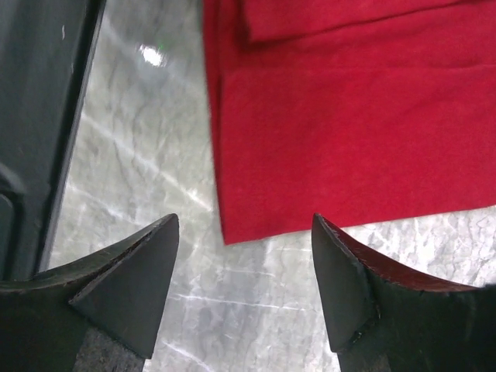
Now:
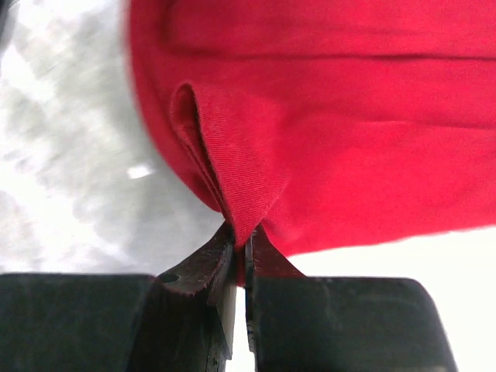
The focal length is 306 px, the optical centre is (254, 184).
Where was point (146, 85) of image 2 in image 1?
[212, 36]
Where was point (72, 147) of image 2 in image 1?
[154, 98]
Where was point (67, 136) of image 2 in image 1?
[150, 88]
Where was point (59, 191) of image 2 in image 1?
[145, 139]
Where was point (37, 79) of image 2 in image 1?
[126, 41]
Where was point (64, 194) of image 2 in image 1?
[149, 142]
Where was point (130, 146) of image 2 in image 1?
[202, 94]
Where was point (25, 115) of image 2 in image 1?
[117, 73]
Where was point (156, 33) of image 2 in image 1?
out of view
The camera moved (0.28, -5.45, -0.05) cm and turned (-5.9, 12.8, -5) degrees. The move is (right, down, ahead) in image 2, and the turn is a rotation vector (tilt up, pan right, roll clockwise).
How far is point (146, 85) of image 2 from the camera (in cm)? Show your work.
Same point in image 1: (212, 36)
Lens distortion: small
With the camera's turn undone = (212, 36) rotated by (5.9, -12.8, 5) degrees = (151, -22)
Shift in y = -22 − 85 = -107 px
Pixels from centre = -22 − 184 = -206 px
Depth = (focal length × move down − pixels from centre × move ahead) / shift = (306 × (-5.45) − (-206) × (-0.05)) / (-107) = (-1667.7 − 10.3) / (-107) = -1678 / (-107) = 15.7 cm
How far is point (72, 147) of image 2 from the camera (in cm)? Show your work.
Same point in image 1: (154, 98)
Lens distortion: small
With the camera's turn undone = (154, 98) rotated by (5.9, -12.8, 5) degrees = (76, 38)
Shift in y = 38 − 147 = -109 px
Pixels from centre = 38 − 184 = -146 px
Depth = (focal length × move down − pixels from centre × move ahead) / shift = (306 × (-5.45) − (-146) × (-0.05)) / (-109) = (-1667.7 − 7.3) / (-109) = -1675 / (-109) = 15.4 cm
